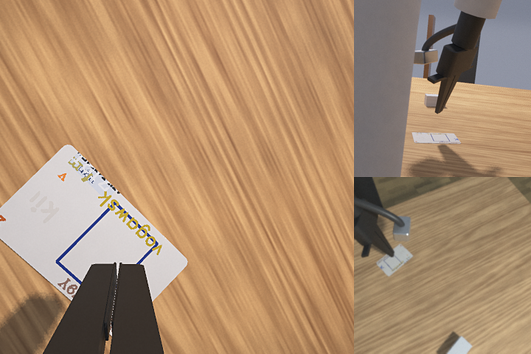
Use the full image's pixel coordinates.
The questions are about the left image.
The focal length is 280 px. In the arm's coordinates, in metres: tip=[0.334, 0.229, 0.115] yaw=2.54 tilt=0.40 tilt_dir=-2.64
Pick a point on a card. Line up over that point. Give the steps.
Card: at (81, 227)
Where the gripper would land: (110, 232)
Gap right in the image ≈ -0.014 m
Gap up in the image ≈ 0.003 m
Image right, in the arm's axes = (cos(yaw), sin(yaw)) = (cos(2.54), sin(2.54)) = (-0.824, 0.566)
Image up, in the arm's axes = (-sin(yaw), cos(yaw)) = (-0.566, -0.824)
Move = gap right × image right + gap up × image up = -0.014 × (-0.824, 0.566) + 0.003 × (-0.566, -0.824) = (0.010, -0.010) m
Goal = tip + move = (0.334, 0.229) + (0.010, -0.010) = (0.344, 0.219) m
Distance to move = √(0.010² + (-0.010)²) = 0.014 m
Lined up to begin with (within 0.02 m)? 0.014 < 0.02, so yes
